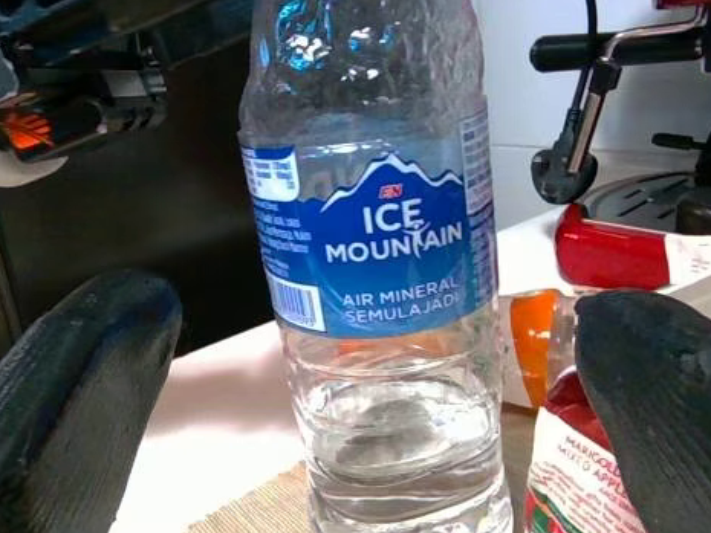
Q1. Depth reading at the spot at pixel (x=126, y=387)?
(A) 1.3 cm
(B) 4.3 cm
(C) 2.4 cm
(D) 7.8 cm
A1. D

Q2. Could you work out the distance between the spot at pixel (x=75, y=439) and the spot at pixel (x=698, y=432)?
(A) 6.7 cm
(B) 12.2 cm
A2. A

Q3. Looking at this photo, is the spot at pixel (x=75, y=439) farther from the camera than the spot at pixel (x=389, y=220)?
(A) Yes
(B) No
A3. B

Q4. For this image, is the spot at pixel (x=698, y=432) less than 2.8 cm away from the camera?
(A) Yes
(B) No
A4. B

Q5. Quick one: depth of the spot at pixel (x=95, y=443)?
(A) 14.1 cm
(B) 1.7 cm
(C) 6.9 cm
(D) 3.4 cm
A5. C

